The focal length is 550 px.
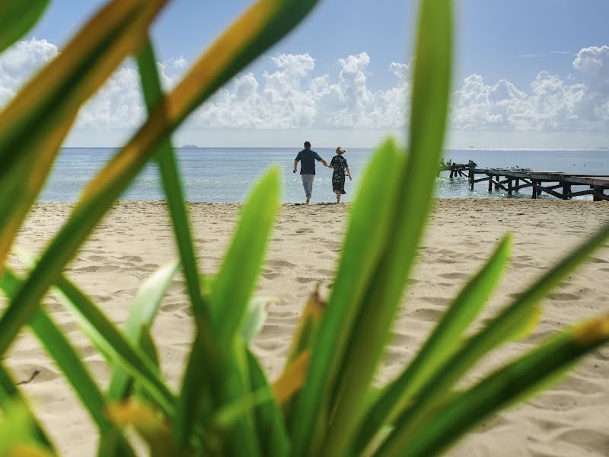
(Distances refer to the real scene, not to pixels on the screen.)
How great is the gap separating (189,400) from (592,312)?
323 cm

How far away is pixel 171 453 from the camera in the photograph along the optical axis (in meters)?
0.42

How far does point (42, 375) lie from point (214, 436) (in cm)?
213

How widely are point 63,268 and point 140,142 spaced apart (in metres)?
0.09

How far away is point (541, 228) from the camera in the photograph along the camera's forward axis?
7.08m

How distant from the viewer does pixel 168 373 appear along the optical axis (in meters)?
2.33

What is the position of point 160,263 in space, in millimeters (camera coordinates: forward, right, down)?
(4644, -1213, 292)

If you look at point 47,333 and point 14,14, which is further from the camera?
point 47,333

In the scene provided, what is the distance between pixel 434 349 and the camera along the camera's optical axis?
0.50 m

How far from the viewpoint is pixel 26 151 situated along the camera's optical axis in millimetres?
273

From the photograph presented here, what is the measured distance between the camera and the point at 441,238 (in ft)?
19.8

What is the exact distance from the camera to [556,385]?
7.28ft

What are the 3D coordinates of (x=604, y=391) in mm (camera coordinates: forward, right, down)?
(2159, 1195, 649)

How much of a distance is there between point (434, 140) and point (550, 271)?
0.52ft

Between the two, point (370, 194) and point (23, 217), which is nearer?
point (23, 217)

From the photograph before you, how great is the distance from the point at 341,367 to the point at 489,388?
0.40ft

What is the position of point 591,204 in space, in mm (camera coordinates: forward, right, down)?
(10924, 5784, -484)

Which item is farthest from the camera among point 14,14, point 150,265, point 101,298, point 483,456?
point 150,265

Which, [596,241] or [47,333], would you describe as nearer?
[596,241]

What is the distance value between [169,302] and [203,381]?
2990 mm

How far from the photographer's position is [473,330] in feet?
8.37

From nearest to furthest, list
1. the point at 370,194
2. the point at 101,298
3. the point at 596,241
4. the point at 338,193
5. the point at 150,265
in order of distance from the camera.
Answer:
the point at 596,241, the point at 370,194, the point at 101,298, the point at 150,265, the point at 338,193

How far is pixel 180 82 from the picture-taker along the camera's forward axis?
0.99 ft
